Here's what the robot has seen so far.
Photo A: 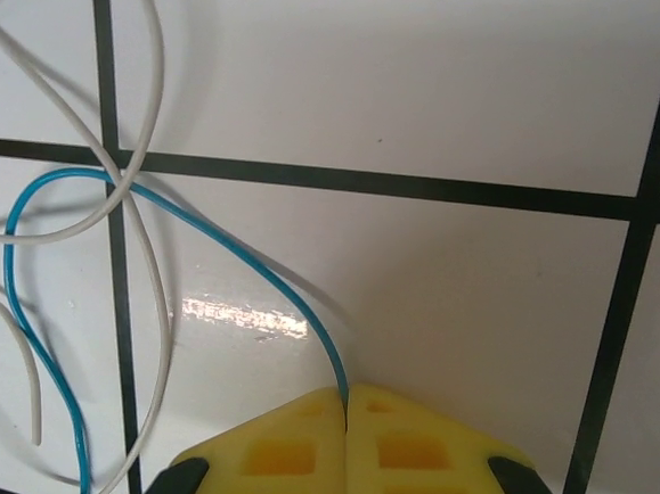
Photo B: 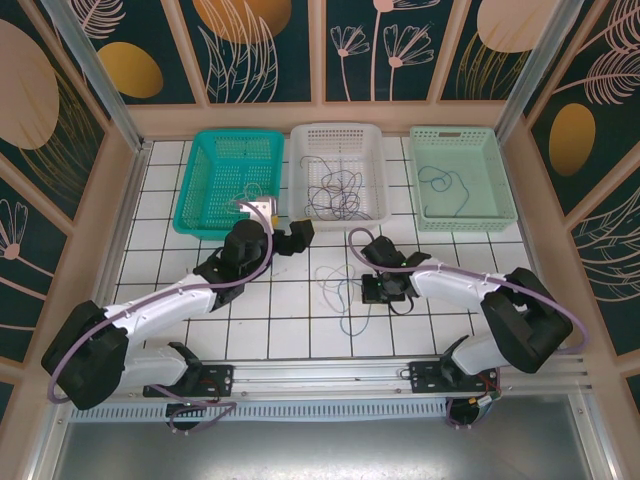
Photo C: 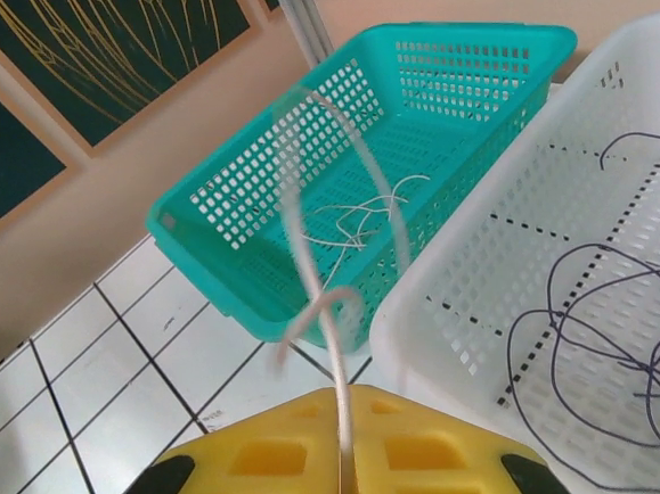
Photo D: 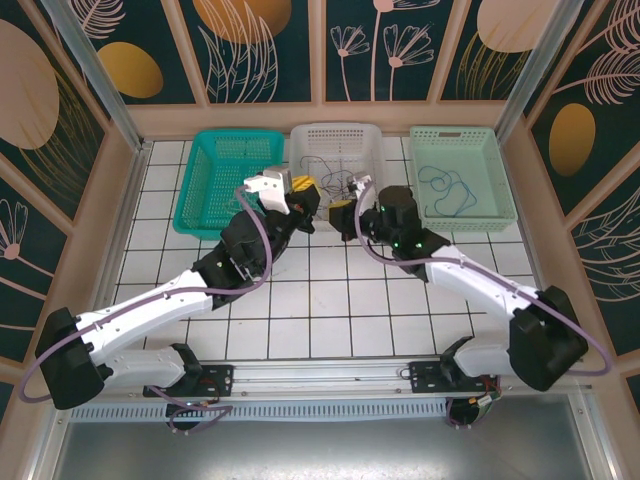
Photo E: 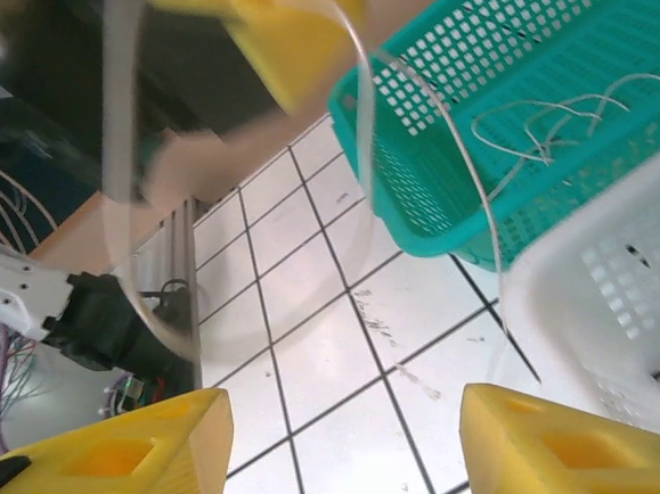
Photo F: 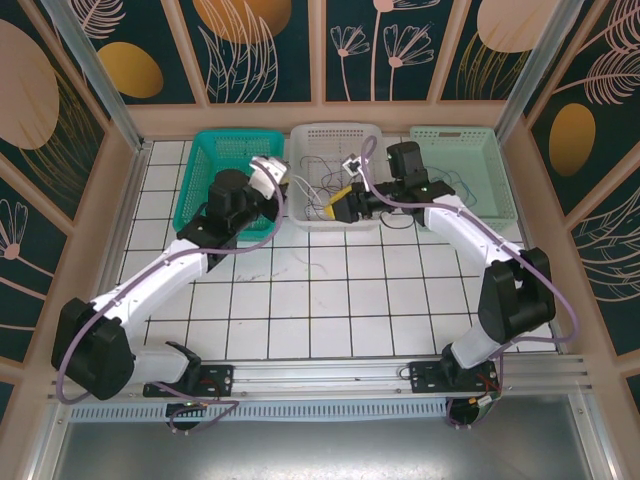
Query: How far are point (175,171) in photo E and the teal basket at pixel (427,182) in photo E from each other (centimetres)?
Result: 46.9 cm
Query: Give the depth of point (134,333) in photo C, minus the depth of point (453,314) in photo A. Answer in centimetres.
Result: 41.4 cm
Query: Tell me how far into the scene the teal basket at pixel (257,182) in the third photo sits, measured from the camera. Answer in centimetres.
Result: 49.3 cm
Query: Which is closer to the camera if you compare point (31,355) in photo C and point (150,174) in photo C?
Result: point (31,355) in photo C
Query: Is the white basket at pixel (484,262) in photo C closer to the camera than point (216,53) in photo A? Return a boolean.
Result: false
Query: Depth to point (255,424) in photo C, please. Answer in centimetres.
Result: 7.3 cm
